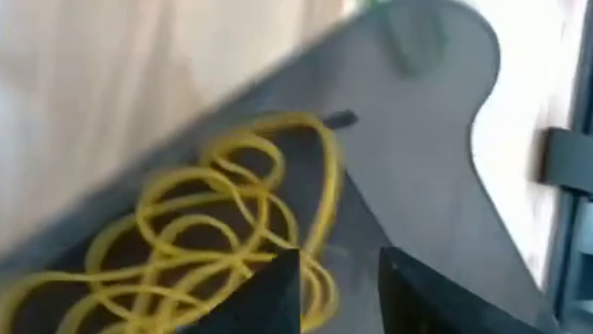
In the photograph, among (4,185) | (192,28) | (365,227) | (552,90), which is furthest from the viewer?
(552,90)

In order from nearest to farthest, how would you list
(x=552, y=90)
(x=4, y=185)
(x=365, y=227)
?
1. (x=4, y=185)
2. (x=365, y=227)
3. (x=552, y=90)

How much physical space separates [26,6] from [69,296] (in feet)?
0.28

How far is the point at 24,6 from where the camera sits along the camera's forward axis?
0.14m

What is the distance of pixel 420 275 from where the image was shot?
0.09 metres

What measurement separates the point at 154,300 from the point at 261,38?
0.10m

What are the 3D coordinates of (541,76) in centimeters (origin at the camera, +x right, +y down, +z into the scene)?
(11.4, -4.2, 21.1)

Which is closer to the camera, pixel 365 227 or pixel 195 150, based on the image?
pixel 195 150

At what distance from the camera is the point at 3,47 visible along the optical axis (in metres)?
0.13

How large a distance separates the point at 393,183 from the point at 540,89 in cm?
9.1

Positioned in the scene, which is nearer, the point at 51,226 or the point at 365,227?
the point at 51,226

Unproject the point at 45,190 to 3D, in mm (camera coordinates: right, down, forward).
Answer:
(-74, 7, 135)

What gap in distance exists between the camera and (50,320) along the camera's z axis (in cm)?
13.4

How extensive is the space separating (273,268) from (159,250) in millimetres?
68

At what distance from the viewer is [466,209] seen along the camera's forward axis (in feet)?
0.63

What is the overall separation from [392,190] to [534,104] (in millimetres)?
86

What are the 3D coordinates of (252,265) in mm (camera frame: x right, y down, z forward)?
(-15, 34, 155)

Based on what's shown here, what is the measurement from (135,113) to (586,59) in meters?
0.21

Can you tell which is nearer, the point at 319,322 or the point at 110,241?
the point at 110,241

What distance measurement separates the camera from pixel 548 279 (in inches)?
8.29

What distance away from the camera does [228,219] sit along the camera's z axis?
15.4 cm

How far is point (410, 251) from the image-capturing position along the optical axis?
0.18 metres

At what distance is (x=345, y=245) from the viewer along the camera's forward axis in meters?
0.17
